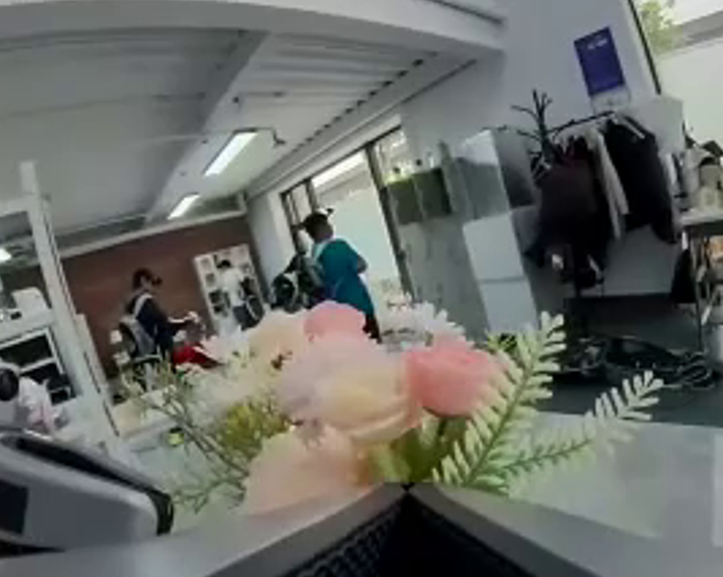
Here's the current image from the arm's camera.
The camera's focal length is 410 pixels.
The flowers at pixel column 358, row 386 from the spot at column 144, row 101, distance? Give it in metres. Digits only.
3.59

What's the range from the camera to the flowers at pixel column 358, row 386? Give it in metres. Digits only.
0.16

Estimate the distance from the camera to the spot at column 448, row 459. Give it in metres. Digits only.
0.15

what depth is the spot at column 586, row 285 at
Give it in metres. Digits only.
2.35

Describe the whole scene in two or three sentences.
The tilted view shows a bright indoor workspace with pink and cream flowers and green leaves in the foreground. Several people are in the background, including one in a teal top near the windows. Dark garments hang on a rack to the right, and long lights shine from the ceiling.

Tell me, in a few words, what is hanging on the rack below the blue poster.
Jackets or other garments

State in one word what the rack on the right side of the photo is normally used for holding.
Clothes

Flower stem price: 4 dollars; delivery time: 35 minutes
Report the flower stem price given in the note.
The flower stem price is 4 dollars.

